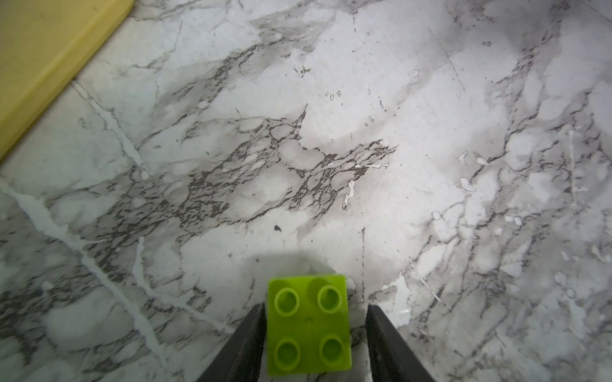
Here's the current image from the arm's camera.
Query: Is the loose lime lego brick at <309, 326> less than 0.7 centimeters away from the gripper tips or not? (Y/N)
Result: N
